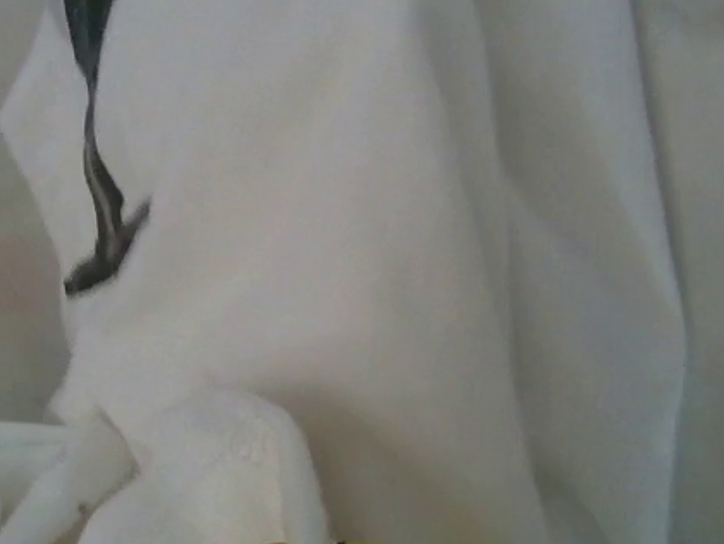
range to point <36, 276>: 12.7 in
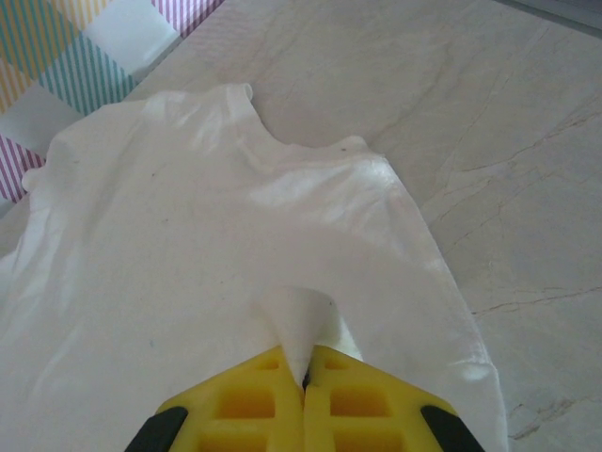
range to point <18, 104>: 18.5 in
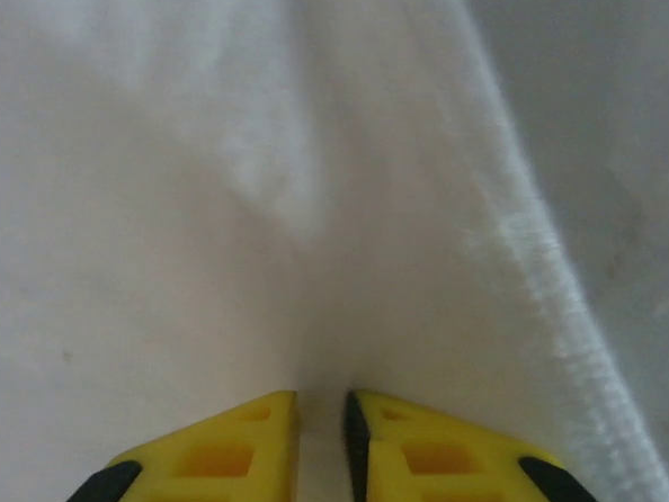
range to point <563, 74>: 2.4 in
